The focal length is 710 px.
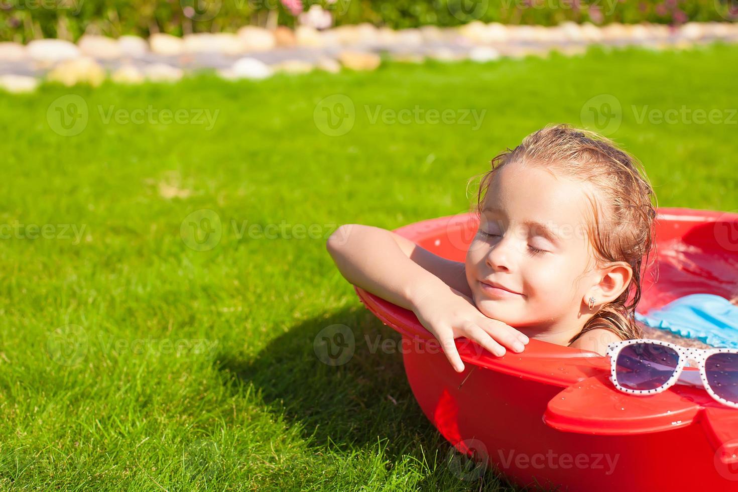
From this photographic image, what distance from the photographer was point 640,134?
5.13 meters

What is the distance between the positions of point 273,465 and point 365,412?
1.20 ft

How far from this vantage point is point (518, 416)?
151cm

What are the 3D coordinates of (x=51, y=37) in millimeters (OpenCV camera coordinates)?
(-2957, -1945, 6617)

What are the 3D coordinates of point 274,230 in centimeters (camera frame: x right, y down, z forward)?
(-43, -7, 324)

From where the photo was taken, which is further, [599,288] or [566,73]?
[566,73]

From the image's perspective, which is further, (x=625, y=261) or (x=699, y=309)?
(x=699, y=309)

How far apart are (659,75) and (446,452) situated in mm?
7219

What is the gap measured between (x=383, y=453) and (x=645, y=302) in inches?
54.6

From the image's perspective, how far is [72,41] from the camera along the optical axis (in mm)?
6641

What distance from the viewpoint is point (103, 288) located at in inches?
106

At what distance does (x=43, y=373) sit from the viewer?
7.02ft

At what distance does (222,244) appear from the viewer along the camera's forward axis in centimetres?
311

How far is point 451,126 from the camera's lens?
5.13 metres

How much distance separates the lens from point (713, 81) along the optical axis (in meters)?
7.73

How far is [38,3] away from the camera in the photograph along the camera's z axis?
6.41 metres

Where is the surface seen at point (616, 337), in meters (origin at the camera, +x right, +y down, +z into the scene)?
(0.60, 0.22, 1.73)

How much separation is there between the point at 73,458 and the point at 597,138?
1553 millimetres

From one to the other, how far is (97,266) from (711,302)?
2.34 m

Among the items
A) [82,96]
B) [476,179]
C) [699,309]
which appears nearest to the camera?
[699,309]

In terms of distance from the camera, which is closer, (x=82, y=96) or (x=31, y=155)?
(x=31, y=155)

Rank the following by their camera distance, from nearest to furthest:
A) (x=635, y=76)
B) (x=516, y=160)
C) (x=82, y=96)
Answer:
1. (x=516, y=160)
2. (x=82, y=96)
3. (x=635, y=76)

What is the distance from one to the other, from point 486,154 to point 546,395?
3.16 m
